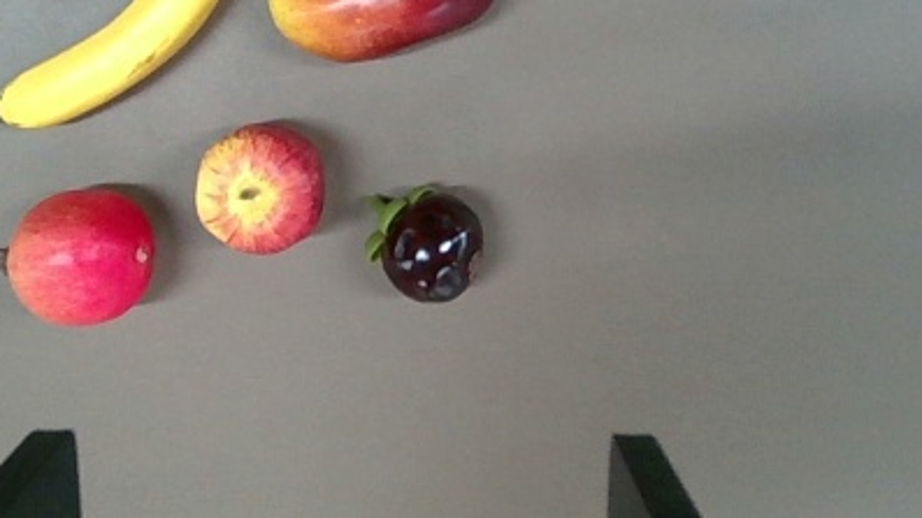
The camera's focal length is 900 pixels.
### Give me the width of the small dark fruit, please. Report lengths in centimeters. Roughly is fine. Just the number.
6

